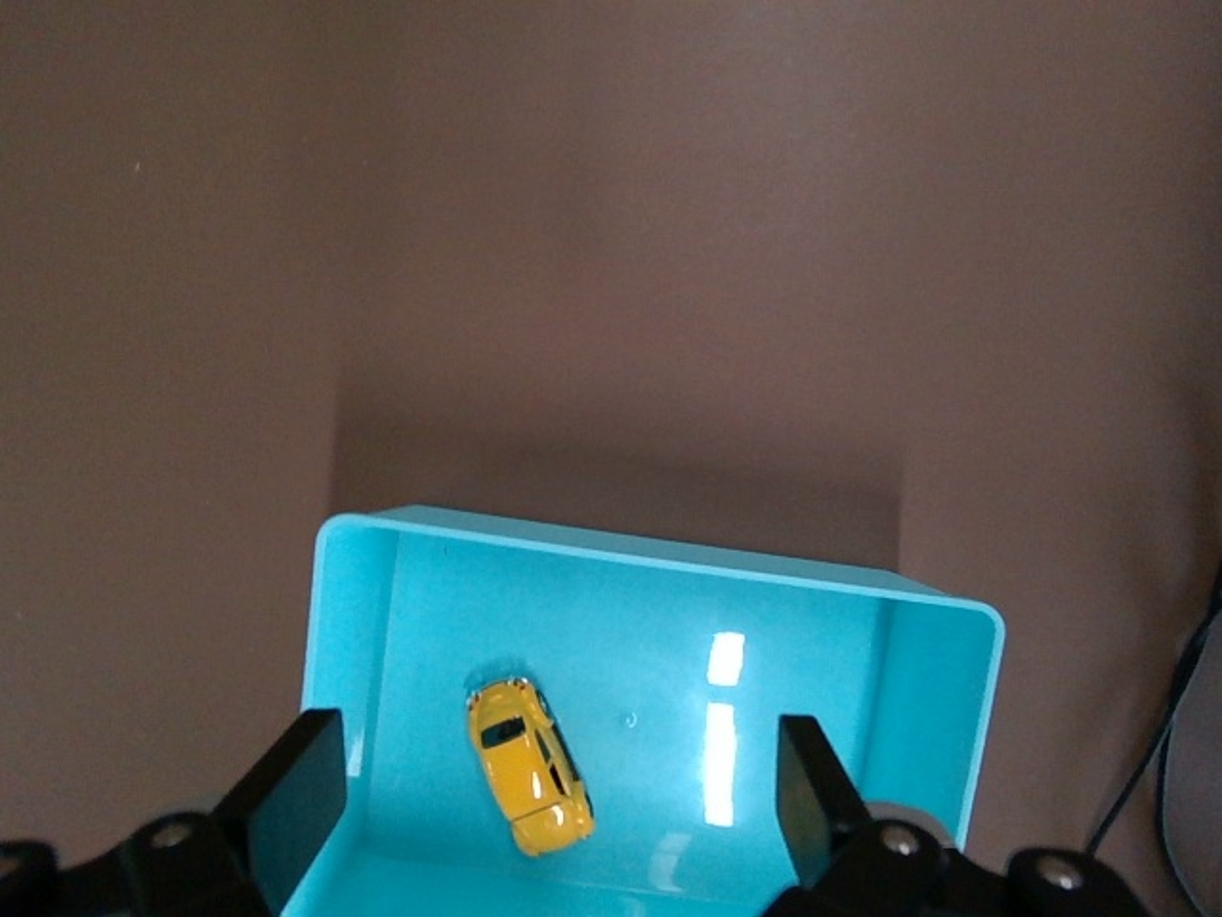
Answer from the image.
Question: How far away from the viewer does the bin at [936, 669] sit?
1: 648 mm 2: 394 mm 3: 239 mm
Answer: 2

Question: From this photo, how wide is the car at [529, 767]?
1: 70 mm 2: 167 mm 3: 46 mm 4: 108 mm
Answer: 3

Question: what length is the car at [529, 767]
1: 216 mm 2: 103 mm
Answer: 2

